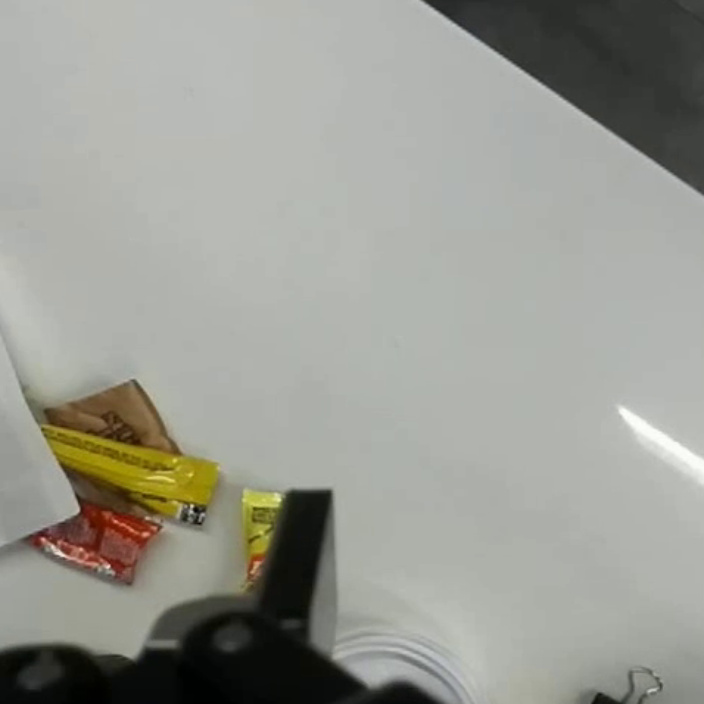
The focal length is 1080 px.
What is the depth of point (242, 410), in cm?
46.0
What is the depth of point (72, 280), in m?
0.45
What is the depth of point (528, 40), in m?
1.25
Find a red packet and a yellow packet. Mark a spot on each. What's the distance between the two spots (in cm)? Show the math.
Red packet: pixel (100, 539), depth ~ 46.0 cm
Yellow packet: pixel (173, 476), depth ~ 45.2 cm
Gap in the image plane ~ 4.3 cm
Depth gap = 46.0 - 45.2 = 0.8 cm
Straight-line distance = sqrt(gap in the image plane**2 + depth gap**2) = sqrt(4.3**2 + 0.8**2) = 4.4 cm
